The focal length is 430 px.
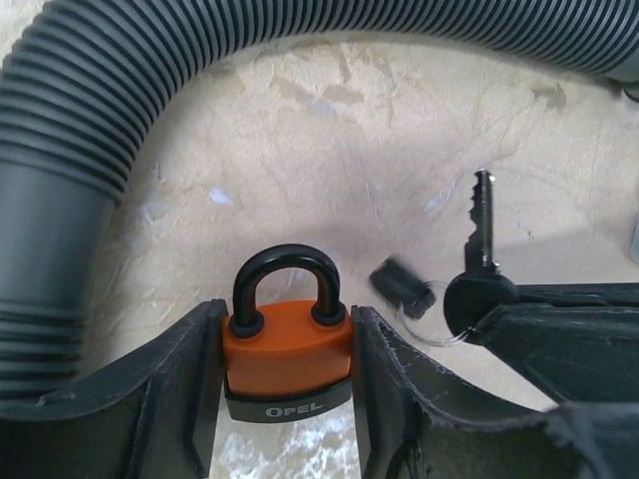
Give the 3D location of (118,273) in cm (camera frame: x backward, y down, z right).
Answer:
(-16.1, 1.3, -7.6)

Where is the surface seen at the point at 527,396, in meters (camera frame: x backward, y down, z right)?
(-0.204, 0.074, 0.098)

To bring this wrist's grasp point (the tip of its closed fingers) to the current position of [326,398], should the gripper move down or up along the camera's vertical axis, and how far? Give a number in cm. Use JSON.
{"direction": "down", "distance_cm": 2.5}

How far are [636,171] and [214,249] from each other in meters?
0.234

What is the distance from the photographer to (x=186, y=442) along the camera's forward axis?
0.094 m

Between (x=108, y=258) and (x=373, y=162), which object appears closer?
(x=108, y=258)

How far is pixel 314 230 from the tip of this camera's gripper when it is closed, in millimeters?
48

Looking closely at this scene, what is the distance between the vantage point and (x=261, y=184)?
0.181m

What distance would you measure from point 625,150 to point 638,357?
0.184 m

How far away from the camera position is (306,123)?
0.624ft

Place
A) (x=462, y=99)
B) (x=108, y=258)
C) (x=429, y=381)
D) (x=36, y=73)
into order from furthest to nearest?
(x=462, y=99), (x=108, y=258), (x=36, y=73), (x=429, y=381)

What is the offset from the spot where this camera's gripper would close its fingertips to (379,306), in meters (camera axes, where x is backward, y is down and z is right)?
(-0.041, 0.004, 0.037)

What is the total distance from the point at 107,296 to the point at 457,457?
0.477 feet

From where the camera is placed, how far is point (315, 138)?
19.0cm

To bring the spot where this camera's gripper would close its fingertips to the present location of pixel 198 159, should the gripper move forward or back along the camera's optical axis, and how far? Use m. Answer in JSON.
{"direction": "forward", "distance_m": 0.027}

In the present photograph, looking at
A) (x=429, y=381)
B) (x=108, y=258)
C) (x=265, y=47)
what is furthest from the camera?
(x=265, y=47)

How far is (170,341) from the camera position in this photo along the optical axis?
10.1 centimetres

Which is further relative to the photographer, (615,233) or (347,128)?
(615,233)

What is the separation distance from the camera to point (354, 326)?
0.129 m

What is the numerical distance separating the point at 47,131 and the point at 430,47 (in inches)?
6.87

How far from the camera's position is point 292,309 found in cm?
13.9

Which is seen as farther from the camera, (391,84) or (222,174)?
(391,84)

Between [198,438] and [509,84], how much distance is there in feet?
0.717

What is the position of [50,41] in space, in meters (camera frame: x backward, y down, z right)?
(-0.128, -0.060, -0.082)

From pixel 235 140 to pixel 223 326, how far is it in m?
0.084

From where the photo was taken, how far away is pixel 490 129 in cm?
21.8

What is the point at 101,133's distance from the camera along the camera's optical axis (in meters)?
0.133
